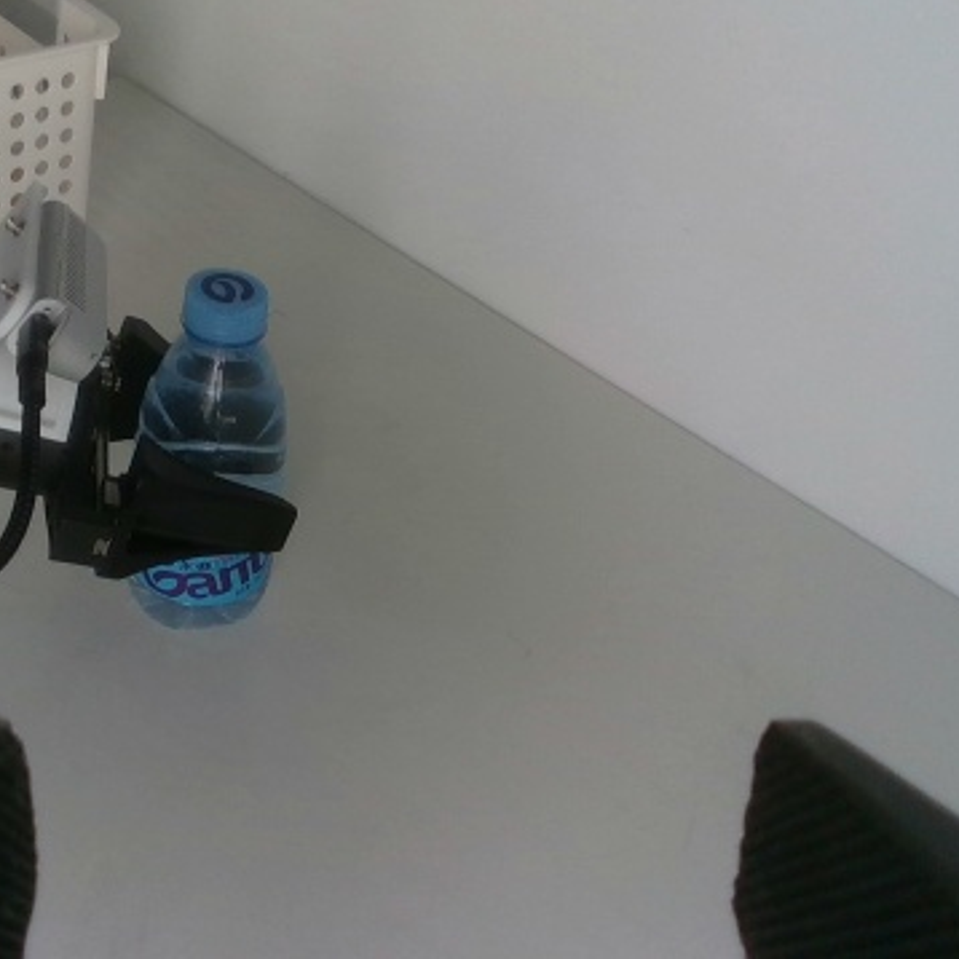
- Is it true that the blue cap @ <220, 293> is anywhere but the left half of the image? Return JSON.
- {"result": "no"}
- Suppose the blue cap @ <220, 293> gets nudged to the left in the picture; would it end up more centred? Return JSON.
- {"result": "no"}
